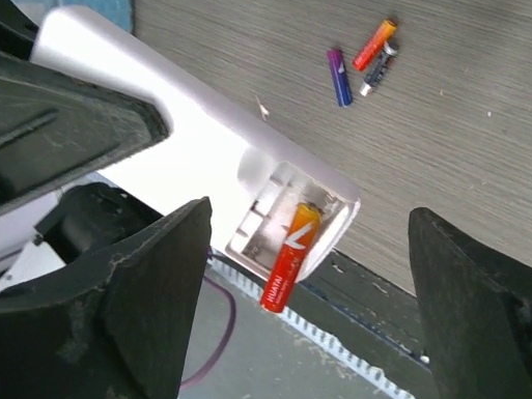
Estimate how much forward motion is left before the fingertips draw level with the black-and-silver battery at column 389, row 52. (Unit: inches) Number only.
6.8
side-to-side offset of the black-and-silver battery at column 389, row 52 from fingertips
(Unit: inches) Number only. Count right as positive.
+2.1
Suppose you drive the end effector forward by 4 in. Would you still come up short of the purple-blue battery at column 337, row 62?
yes
From the tips of the fingers, how far forward along the approach axis is the red-orange battery at column 306, row 219? (Unit: inches) Number only.
0.3
Is the purple-blue battery at column 337, row 62 left or right of the robot hand?
right
